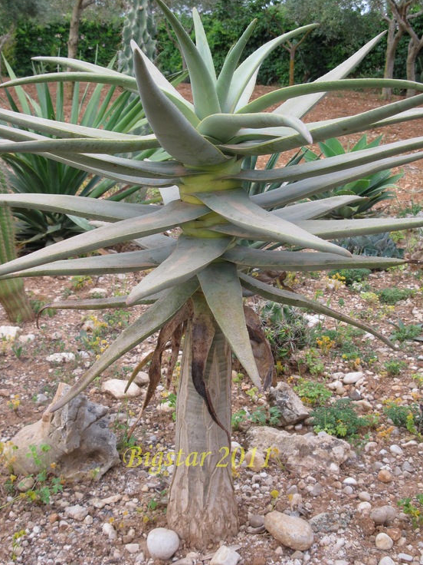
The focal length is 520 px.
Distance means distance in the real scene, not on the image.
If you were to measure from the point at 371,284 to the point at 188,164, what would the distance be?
3.07 metres

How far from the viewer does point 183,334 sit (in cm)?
152

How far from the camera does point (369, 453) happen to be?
222cm

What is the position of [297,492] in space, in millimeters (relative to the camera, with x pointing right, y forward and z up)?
(321, 1957, -780)

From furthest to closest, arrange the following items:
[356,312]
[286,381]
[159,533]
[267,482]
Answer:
[356,312] > [286,381] > [267,482] > [159,533]

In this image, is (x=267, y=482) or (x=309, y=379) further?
(x=309, y=379)

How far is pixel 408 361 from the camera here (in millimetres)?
2923

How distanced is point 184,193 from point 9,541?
131 cm

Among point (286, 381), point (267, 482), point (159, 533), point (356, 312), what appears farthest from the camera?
point (356, 312)

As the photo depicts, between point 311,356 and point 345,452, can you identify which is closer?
point 345,452

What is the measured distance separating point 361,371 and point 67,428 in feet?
5.40

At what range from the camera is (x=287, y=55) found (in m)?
17.1

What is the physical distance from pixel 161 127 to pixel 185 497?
3.93 feet

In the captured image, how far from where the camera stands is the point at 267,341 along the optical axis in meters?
1.42

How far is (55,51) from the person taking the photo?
17.8 m

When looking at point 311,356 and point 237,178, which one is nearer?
point 237,178

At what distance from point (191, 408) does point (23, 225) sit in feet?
10.0

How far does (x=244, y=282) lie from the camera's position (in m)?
1.35

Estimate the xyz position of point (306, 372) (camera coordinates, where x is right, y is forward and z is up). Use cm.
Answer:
(53, 289, -50)

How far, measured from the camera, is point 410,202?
5379 millimetres

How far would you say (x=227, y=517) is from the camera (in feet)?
5.57

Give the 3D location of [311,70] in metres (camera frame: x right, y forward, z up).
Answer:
(3.26, 16.97, 6.90)

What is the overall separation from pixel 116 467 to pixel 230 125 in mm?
1529
